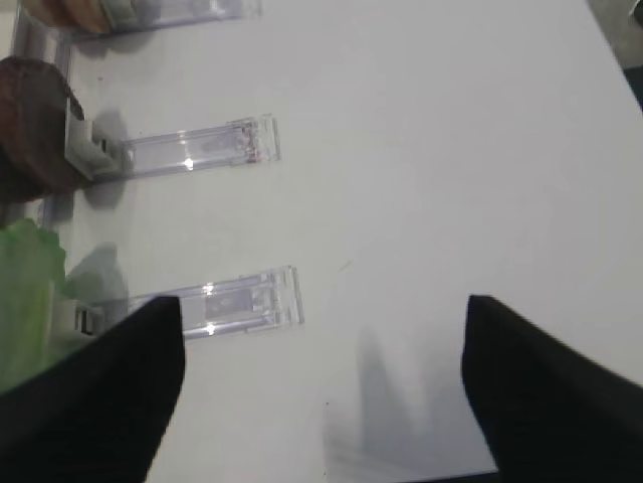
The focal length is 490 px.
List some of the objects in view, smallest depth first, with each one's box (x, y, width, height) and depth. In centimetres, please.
- green plastic object: [0, 219, 66, 174]; 27.8 cm
- brown round object: [0, 57, 87, 136]; 30.0 cm

